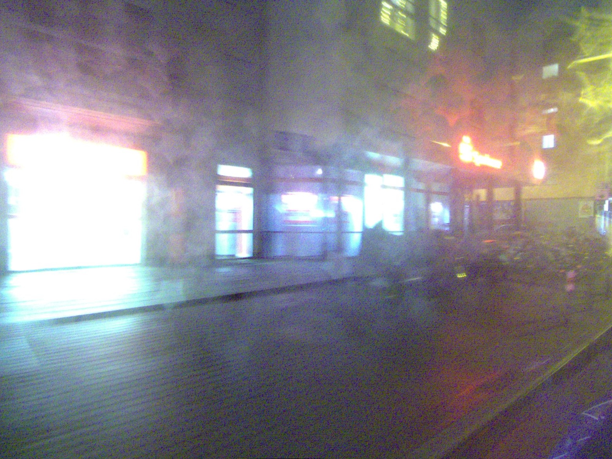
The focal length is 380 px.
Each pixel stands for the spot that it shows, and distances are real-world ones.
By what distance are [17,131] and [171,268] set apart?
14.4ft

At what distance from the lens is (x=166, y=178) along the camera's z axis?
33.3 ft

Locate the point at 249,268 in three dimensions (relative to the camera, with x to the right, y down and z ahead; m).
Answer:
(-1.44, 0.95, 9.64)

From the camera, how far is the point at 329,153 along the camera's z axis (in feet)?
38.2

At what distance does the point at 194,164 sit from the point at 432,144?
7658mm

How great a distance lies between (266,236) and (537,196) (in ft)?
93.3

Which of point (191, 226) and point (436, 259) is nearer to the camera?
point (436, 259)

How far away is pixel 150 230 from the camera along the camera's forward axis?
9.92 meters

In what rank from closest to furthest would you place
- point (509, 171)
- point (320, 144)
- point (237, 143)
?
1. point (320, 144)
2. point (237, 143)
3. point (509, 171)

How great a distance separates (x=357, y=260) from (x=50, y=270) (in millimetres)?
7067

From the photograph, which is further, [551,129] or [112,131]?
[551,129]

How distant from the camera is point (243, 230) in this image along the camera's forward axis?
1196cm

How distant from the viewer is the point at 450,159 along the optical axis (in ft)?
44.5

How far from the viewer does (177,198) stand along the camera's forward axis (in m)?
9.82

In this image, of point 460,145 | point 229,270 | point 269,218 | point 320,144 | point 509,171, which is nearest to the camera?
point 229,270

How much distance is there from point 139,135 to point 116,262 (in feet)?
11.0

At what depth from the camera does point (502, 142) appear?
54.2 feet

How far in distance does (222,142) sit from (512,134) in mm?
13049

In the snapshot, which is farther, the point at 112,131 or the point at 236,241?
the point at 236,241

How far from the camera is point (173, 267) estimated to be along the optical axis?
9557 millimetres

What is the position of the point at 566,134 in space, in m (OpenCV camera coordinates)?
(20.32, -7.16, 30.59)

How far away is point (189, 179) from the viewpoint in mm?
10643

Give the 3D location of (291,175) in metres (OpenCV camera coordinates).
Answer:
(-0.52, -1.79, 12.96)
